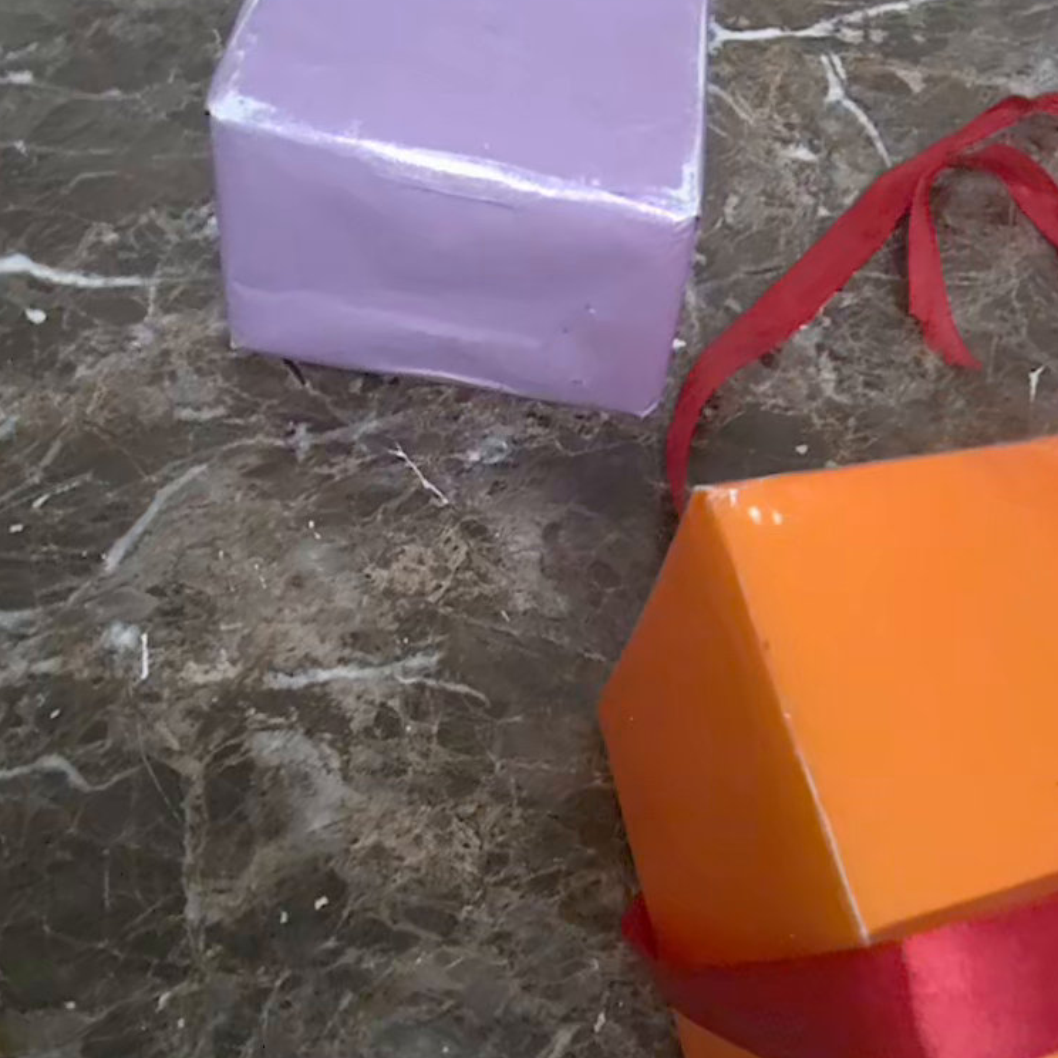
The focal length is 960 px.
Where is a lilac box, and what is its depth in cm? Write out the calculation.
Pixel: (457, 97)
Opposite edges: (213, 83), (701, 161)
Size in the image = √((701 − 213)² + (161 − 83)²) = 494 px
Physical size ≈ 12.7 cm
Depth = focal length × physical size / size in the image = 960 × 12.7 / 494 = 24.7 cm
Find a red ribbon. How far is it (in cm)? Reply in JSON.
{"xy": [922, 1014], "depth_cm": 13.5}
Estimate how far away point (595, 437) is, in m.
0.311
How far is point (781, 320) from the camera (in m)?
0.344
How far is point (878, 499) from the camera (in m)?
0.174
